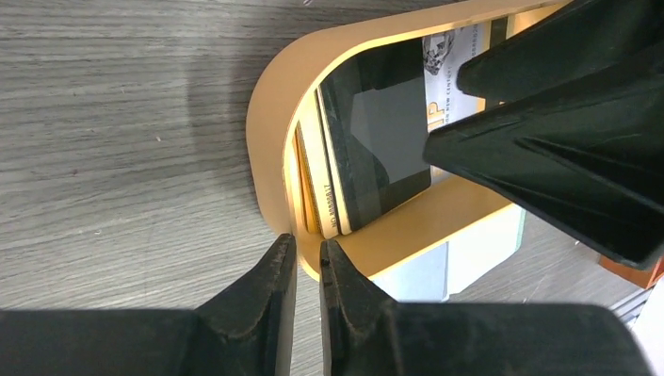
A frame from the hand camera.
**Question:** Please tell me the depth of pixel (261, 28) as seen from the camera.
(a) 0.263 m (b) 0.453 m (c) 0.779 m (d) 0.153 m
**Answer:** d

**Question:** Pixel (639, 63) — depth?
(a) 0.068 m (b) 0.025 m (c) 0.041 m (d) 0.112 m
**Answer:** d

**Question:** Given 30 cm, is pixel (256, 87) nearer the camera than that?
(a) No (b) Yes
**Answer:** b

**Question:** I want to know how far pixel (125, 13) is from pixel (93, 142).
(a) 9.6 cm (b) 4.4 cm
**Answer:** b

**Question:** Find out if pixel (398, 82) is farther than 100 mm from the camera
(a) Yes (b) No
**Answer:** a

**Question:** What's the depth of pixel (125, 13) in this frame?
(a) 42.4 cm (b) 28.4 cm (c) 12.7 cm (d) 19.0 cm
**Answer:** c

